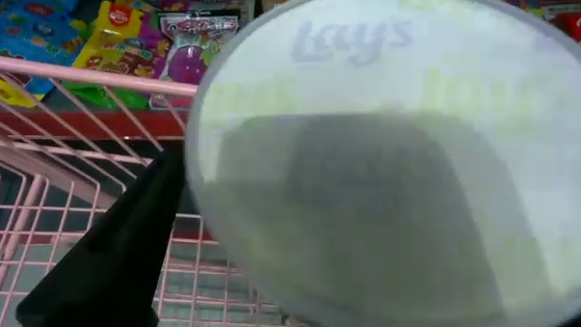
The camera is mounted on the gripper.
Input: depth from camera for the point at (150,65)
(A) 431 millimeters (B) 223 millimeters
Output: (A) 431 millimeters
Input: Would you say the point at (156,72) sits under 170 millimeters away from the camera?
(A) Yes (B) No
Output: (B) No
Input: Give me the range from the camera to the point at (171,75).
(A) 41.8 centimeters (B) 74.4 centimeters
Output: (A) 41.8 centimeters
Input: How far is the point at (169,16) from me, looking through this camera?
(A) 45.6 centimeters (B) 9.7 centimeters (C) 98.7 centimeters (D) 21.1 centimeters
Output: (A) 45.6 centimeters
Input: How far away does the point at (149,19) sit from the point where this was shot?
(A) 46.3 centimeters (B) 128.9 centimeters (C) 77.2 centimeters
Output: (A) 46.3 centimeters
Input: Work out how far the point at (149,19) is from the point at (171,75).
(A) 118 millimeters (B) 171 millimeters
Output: (A) 118 millimeters
